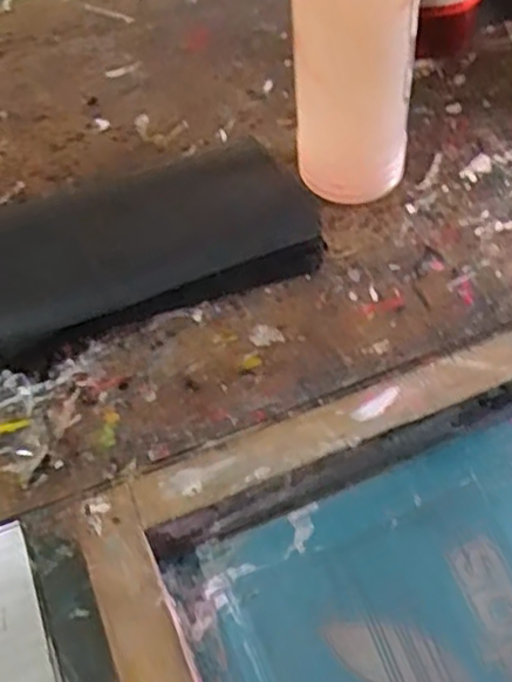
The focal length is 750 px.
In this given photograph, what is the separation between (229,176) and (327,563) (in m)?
0.32

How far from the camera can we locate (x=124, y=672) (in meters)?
0.34

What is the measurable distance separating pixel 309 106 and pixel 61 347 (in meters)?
0.24

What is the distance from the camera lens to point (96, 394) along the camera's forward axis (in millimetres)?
498

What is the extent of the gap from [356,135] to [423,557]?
0.31 m

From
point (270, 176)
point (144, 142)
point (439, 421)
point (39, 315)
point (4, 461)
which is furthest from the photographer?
point (144, 142)

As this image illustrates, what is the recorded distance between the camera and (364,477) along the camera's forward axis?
43.7 cm

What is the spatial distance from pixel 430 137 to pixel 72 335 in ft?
1.12

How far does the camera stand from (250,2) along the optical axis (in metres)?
0.78

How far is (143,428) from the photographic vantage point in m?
0.48

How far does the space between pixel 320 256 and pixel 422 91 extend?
22.6 cm

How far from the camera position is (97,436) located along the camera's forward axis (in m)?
0.48

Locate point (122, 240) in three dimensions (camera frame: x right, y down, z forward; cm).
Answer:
(-9.9, -7.4, 57.1)

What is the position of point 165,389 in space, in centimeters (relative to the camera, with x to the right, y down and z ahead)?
(-5.9, 3.2, 49.7)

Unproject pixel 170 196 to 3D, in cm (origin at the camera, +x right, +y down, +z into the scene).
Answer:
(-6.5, -11.1, 58.7)

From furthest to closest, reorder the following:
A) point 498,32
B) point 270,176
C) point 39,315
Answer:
1. point 498,32
2. point 270,176
3. point 39,315

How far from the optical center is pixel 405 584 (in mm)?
396

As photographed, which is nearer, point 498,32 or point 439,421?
point 439,421

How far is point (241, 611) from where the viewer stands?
0.40m

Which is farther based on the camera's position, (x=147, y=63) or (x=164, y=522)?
(x=147, y=63)

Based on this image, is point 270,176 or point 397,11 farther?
point 270,176

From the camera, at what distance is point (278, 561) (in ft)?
1.35

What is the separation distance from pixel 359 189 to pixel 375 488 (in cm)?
25.4
